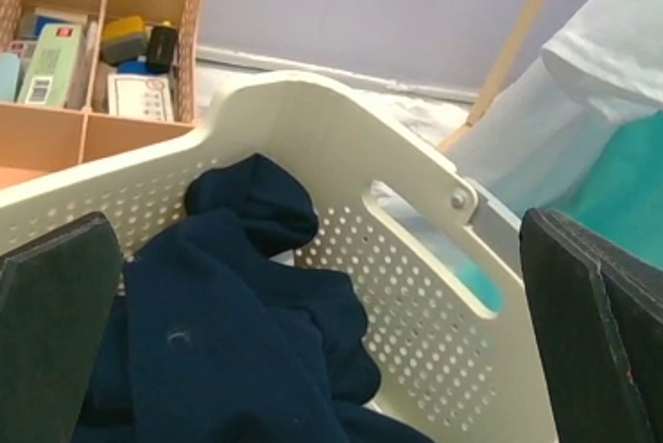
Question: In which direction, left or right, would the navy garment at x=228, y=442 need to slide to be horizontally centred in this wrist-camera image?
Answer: Right.

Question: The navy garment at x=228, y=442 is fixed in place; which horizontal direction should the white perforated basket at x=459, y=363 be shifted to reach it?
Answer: Left.

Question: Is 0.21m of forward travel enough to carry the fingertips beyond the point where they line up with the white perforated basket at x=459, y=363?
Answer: Yes.

